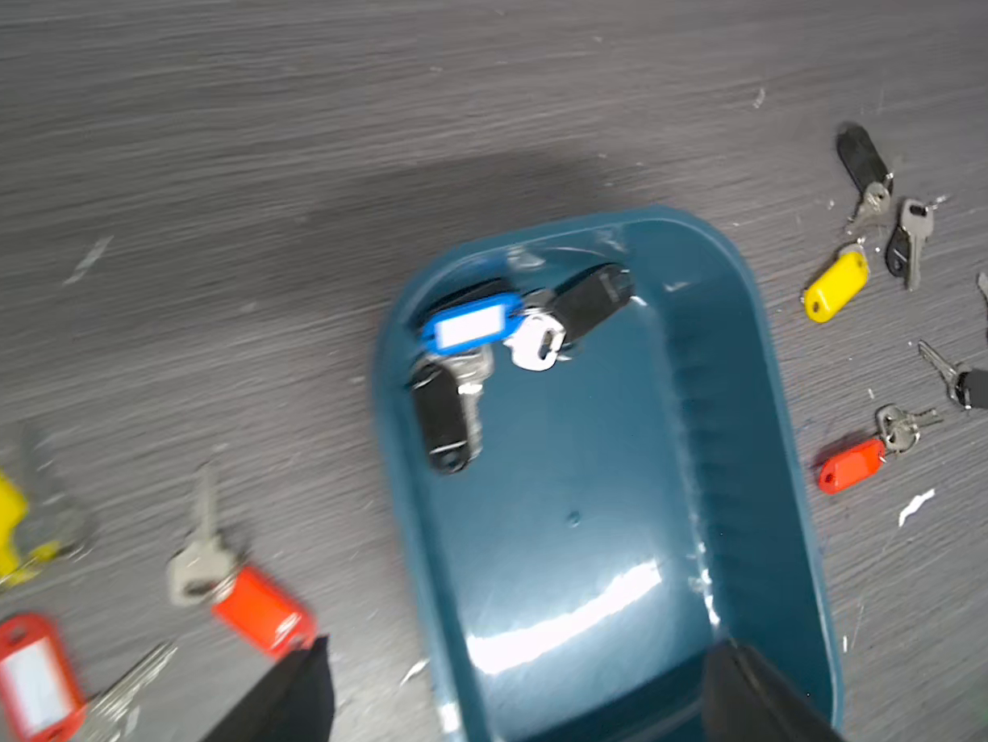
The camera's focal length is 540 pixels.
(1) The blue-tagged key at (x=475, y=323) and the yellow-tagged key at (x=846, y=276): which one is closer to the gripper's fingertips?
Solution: the blue-tagged key
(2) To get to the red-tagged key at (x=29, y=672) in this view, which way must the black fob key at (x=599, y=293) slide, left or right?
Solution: left
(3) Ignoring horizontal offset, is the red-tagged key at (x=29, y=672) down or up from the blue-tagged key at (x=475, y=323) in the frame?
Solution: down
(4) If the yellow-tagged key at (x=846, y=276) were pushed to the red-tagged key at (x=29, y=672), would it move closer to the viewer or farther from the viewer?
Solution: closer
